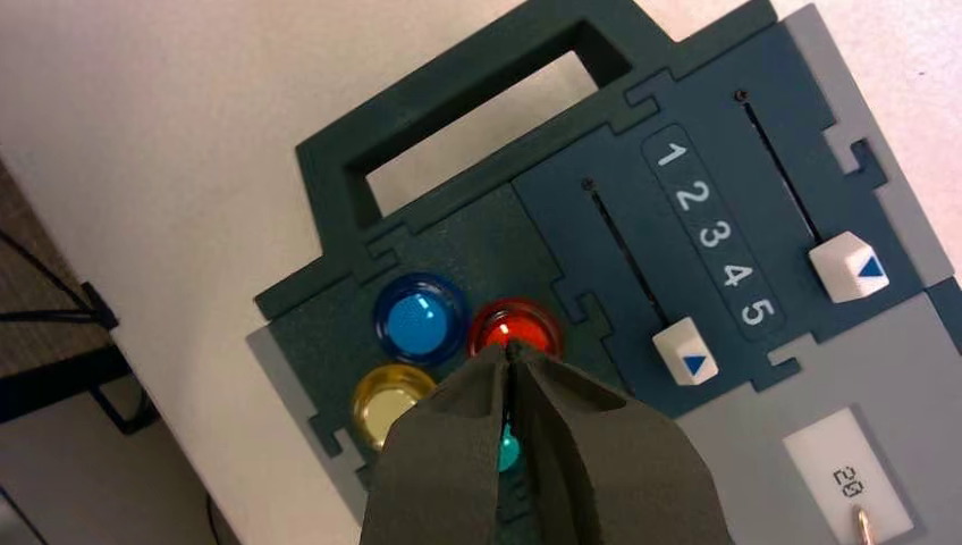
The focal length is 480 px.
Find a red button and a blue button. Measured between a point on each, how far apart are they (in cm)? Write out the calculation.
Red button: pixel (512, 318), depth ≈ 15.8 cm
Blue button: pixel (419, 315), depth ≈ 15.8 cm
Difference in the image plane ≈ 3.0 cm
Depth difference = 15.8 - 15.8 = 0.0 cm
Distance = √(difference in the image plane² + depth difference²) = √(3.0² + 0.0²) = 3.0 cm
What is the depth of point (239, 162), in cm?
25.3
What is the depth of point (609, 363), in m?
0.164
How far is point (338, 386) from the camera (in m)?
0.170
